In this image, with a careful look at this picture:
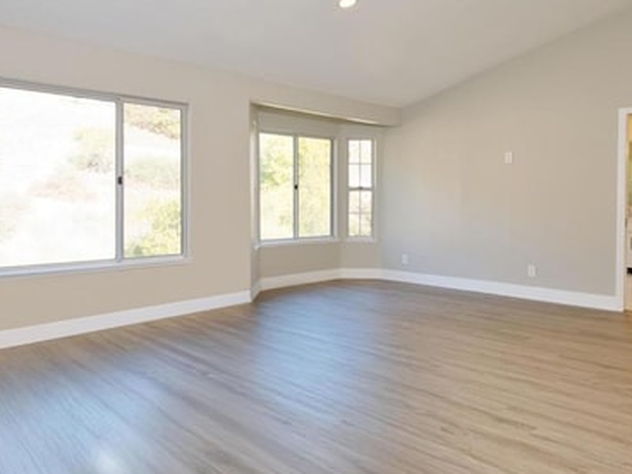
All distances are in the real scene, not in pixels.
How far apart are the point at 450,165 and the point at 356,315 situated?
2.76 metres

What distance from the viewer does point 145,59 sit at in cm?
449

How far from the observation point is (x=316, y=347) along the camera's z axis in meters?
4.18

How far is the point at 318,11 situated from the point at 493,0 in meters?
1.76

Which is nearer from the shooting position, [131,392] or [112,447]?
[112,447]

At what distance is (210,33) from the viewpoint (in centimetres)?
434

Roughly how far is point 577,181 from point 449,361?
3255 mm

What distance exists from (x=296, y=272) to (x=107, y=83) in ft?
12.1

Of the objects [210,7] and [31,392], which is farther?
[210,7]

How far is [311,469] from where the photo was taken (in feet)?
7.67

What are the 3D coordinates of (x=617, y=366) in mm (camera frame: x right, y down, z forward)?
(2148, 913, 3965)

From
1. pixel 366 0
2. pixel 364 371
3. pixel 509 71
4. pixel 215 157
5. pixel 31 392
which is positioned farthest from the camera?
pixel 509 71

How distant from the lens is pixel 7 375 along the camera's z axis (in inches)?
129

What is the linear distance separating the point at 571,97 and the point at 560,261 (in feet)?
6.26

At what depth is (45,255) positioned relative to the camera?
4131mm

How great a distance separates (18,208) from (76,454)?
243cm

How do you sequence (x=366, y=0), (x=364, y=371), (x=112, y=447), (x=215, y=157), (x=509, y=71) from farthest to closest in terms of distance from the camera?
(x=509, y=71) > (x=215, y=157) > (x=366, y=0) > (x=364, y=371) > (x=112, y=447)

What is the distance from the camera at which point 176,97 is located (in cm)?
478

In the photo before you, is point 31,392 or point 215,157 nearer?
point 31,392

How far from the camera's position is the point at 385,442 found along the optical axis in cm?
263

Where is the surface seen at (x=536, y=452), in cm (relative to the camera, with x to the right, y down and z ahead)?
(104, 102, 262)

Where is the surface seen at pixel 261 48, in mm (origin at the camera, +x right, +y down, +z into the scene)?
(-554, -1887, 4804)

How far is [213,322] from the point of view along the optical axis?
4835 millimetres
